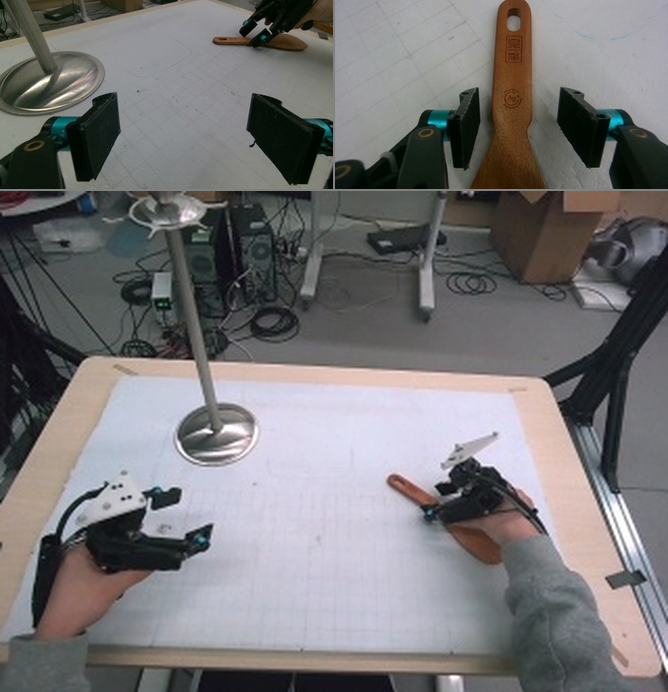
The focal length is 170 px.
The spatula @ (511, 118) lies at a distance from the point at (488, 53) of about 5.1 cm.
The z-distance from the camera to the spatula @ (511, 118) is 9.9 cm.
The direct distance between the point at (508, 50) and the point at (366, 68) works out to 10.2 cm.
